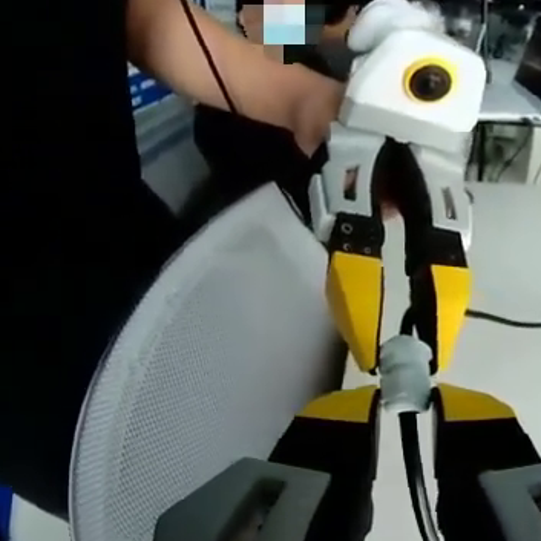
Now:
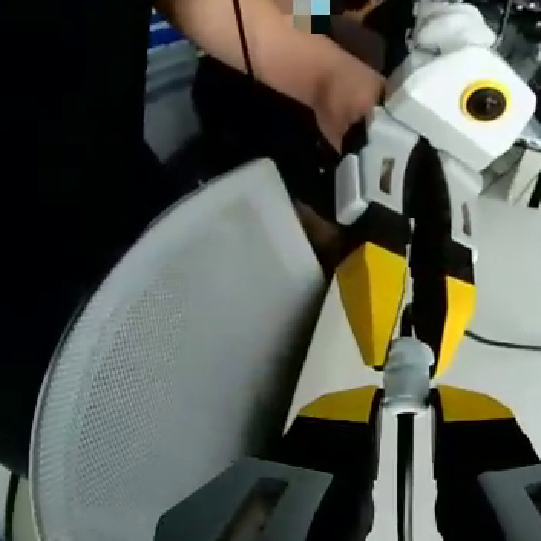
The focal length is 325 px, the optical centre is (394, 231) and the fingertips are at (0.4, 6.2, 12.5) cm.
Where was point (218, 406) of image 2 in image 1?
[262, 425]
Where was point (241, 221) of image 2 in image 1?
[257, 246]
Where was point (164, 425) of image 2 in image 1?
[207, 449]
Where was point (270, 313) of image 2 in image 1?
[304, 329]
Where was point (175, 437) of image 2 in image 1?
[220, 460]
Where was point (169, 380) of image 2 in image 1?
[207, 405]
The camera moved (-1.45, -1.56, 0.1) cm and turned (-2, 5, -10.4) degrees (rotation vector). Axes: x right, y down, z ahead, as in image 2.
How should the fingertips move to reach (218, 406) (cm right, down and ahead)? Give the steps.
Match in image 1: (262, 425)
Lens distortion: too large to triangulate
Depth by eye ≈ 23.9 cm
Right of the camera ≈ -16.5 cm
Down from the camera ≈ 16.5 cm
Offset = (right, down, depth) − fingertips = (-16.5, 16.5, 23.9) − (0.4, 6.2, 12.5) = (-16.9, 10.3, 11.4) cm
Between the fingers? no
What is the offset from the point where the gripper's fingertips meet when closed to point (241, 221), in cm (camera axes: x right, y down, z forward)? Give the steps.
Match in image 1: (257, 246)
Lens distortion: too large to triangulate
Depth by eye ≈ 31.9 cm
Right of the camera ≈ -16.3 cm
Down from the camera ≈ -1.0 cm
Offset = (right, down, depth) − fingertips = (-16.3, -1.0, 31.9) − (0.4, 6.2, 12.5) = (-16.7, -7.2, 19.4) cm
Between the fingers? no
